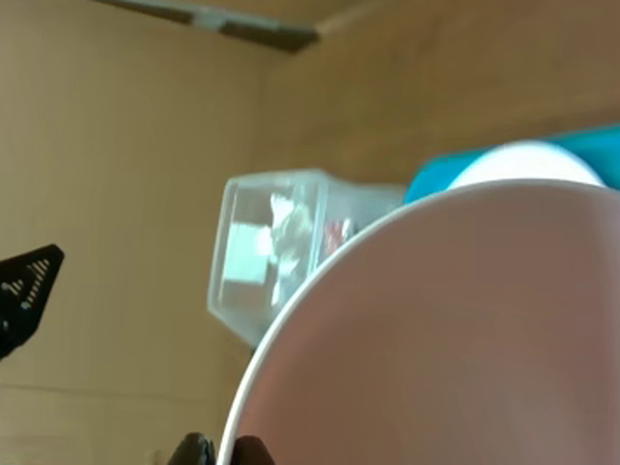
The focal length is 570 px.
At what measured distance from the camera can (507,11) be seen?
0.486m

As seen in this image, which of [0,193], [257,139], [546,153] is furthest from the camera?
[257,139]

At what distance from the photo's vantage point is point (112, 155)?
943 mm

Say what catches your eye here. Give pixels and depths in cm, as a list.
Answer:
- pink plate (539, 366): 13.7 cm

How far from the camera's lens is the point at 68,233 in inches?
36.38

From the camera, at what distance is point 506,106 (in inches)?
18.44

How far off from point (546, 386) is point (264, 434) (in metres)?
0.068

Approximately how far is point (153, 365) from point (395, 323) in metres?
0.949

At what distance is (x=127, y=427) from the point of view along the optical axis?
3.244 ft

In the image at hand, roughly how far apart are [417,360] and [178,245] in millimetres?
907

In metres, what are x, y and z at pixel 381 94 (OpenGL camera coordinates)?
(0.075, 0.151, -0.646)

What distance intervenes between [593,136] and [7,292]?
0.416 m

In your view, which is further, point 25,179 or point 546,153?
point 25,179

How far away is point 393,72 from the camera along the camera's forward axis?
631 millimetres

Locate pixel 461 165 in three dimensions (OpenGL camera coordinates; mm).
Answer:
(117, 52, -472)

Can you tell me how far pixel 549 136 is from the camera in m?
0.423

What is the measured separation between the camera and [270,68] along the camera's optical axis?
3.333 feet

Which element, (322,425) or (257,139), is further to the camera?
(257,139)
